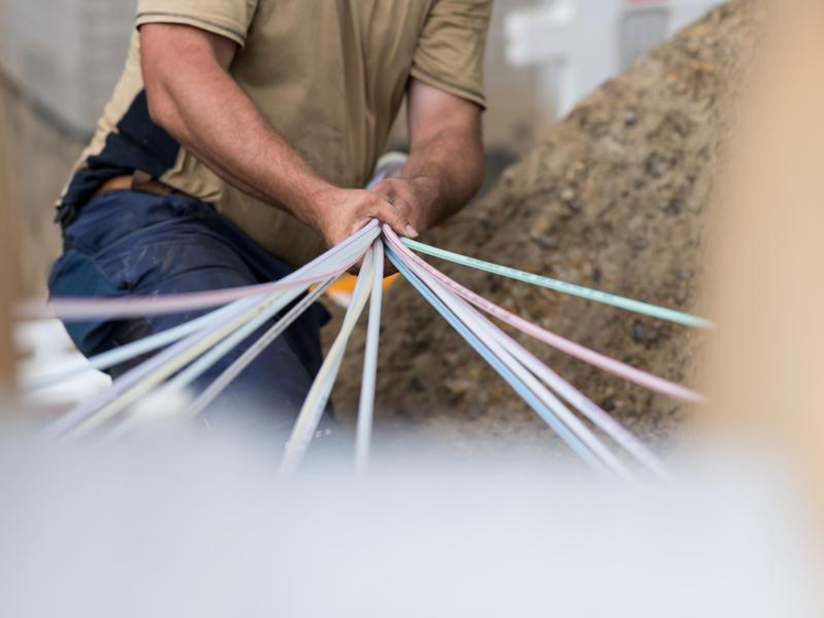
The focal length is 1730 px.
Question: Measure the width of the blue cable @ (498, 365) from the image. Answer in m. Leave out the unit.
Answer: 0.01

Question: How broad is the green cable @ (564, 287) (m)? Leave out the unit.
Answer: 0.01

